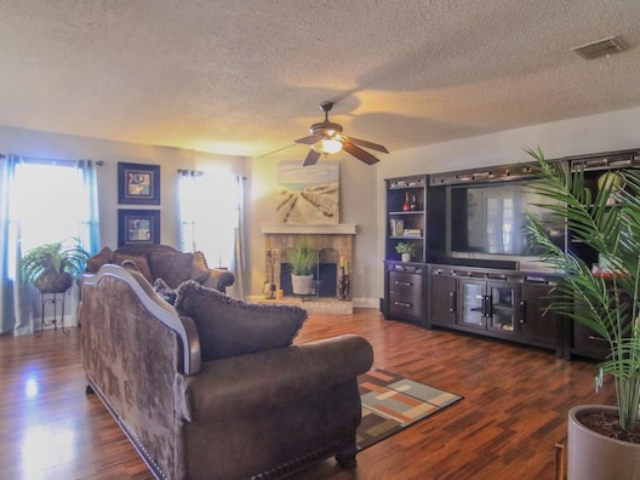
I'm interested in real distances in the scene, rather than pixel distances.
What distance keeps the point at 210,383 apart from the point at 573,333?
3712 mm

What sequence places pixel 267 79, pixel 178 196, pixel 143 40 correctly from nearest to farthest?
pixel 143 40, pixel 267 79, pixel 178 196

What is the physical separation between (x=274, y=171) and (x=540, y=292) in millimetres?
4242

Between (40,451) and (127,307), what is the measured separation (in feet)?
3.27

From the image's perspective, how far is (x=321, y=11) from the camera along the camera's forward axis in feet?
7.53

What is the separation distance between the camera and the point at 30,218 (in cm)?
499

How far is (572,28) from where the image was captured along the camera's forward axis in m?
2.51

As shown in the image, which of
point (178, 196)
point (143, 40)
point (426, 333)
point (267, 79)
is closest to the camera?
point (143, 40)

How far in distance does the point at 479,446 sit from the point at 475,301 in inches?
102

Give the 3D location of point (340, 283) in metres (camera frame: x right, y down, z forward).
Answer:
(0.31, 0.66, 6.30)

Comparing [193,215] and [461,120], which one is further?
[193,215]

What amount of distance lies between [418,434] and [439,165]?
4.04 m

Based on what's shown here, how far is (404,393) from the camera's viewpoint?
3.07 m

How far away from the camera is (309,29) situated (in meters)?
2.49

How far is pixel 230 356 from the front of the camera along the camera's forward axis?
5.97 feet

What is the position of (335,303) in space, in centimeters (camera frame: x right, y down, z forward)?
(23, 95, 616)

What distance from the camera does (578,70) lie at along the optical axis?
315cm

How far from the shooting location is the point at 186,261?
5384mm

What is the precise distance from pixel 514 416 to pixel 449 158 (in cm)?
370

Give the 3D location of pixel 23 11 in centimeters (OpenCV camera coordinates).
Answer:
(-165, -127, 226)

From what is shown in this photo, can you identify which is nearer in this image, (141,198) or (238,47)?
(238,47)

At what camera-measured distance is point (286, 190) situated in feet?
21.8
